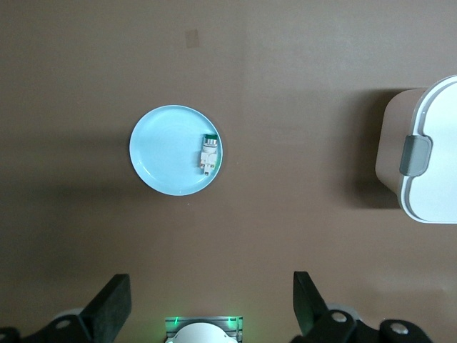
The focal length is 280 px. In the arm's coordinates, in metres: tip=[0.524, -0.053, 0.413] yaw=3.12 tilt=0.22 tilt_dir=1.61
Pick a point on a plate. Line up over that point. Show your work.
Plate: at (163, 153)
Going straight down, the gripper lands at: (222, 142)
Offset right in the image ≈ -0.122 m
Offset up in the image ≈ -0.021 m
Image right, in the arm's axes = (cos(yaw), sin(yaw)) = (cos(3.12), sin(3.12)) = (-1.000, 0.022)
Image up, in the arm's axes = (-sin(yaw), cos(yaw)) = (-0.022, -1.000)
Move = offset right × image right + offset up × image up = -0.122 × (-1.000, 0.022) + (-0.021) × (-0.022, -1.000) = (0.122, 0.018) m
Goal = tip + move = (0.524, -0.053) + (0.122, 0.018) = (0.646, -0.035) m
Distance to move = √(0.122² + 0.018²) = 0.123 m
Lined up before the move (within 0.02 m)? 0.123 ≥ 0.02, so no
